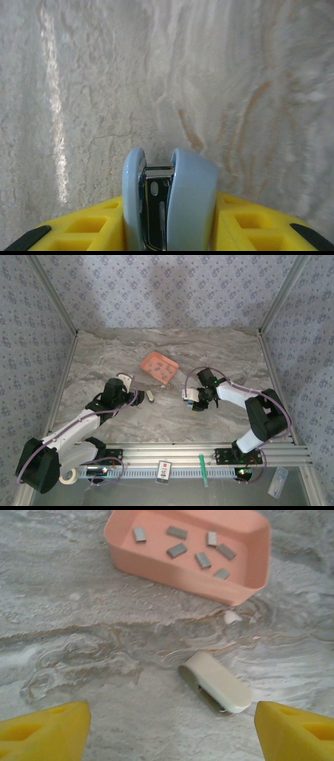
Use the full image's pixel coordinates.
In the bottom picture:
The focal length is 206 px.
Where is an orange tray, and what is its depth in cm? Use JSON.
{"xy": [182, 578], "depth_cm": 22.2}
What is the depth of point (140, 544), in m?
0.266
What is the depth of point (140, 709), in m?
0.188
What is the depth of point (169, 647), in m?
0.217
